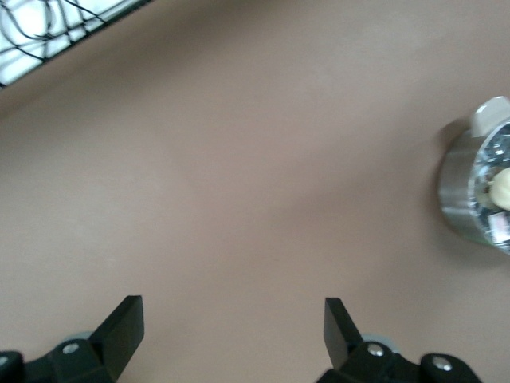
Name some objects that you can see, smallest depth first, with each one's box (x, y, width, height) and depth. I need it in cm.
- black wire rack: [0, 0, 152, 89], 47.0 cm
- silver metal pot: [439, 97, 71, 157], 50.5 cm

